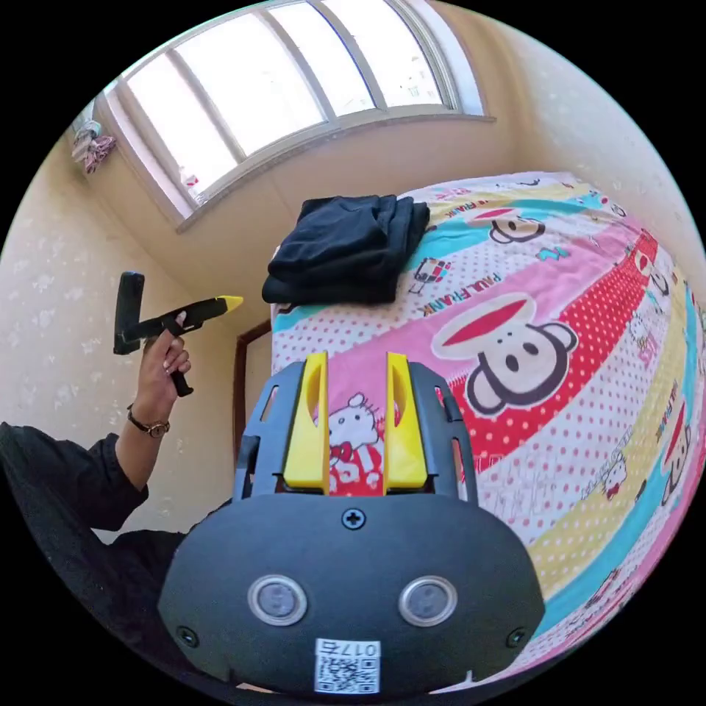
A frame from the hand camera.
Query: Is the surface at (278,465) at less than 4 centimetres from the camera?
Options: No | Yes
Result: No
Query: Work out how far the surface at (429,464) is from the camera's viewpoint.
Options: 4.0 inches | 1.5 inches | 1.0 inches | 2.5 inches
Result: 2.5 inches
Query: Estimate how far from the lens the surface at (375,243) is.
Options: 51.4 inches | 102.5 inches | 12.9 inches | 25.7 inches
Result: 12.9 inches
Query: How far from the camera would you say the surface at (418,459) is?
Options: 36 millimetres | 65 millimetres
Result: 65 millimetres
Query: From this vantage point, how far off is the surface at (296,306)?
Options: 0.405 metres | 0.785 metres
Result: 0.405 metres
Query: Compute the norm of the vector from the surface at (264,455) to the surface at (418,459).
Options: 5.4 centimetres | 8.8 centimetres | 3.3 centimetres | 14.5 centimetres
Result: 5.4 centimetres
